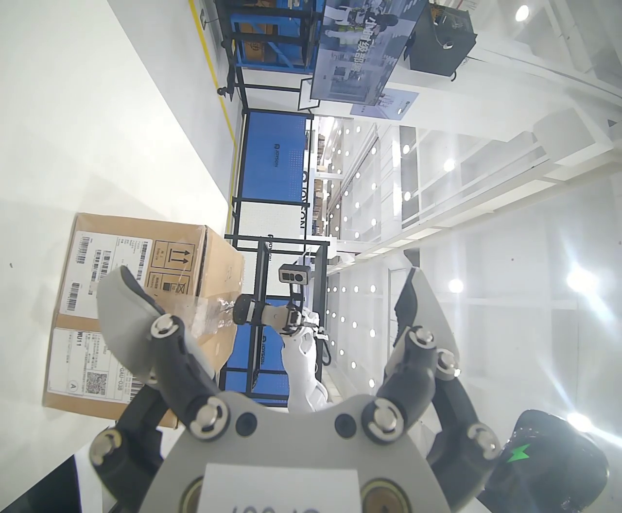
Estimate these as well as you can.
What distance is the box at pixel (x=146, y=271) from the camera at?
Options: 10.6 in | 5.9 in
10.6 in

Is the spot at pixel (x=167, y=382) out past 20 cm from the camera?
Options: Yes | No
No

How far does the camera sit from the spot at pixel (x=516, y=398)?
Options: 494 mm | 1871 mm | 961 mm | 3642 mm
3642 mm

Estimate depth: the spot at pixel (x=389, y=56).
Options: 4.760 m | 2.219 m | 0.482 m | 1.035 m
2.219 m

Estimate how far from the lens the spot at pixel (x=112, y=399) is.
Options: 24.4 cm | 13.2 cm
24.4 cm

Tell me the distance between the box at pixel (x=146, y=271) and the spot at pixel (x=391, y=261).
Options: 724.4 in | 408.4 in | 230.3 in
230.3 in

